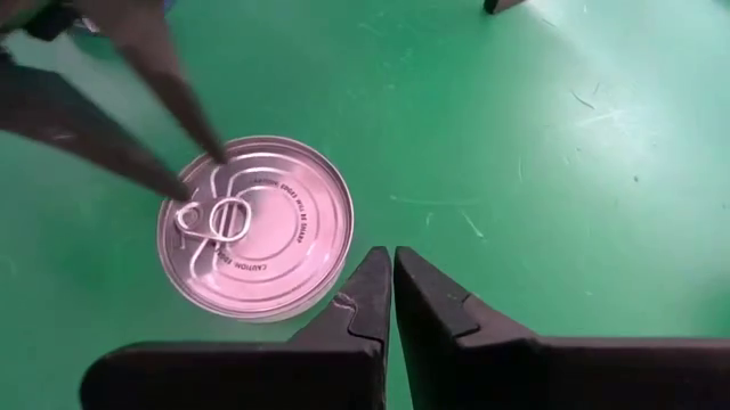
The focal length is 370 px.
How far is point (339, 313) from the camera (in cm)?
6.7
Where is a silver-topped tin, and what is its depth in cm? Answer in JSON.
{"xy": [254, 239], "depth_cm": 16.1}
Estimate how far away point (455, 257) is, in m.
0.198
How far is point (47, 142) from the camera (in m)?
0.123
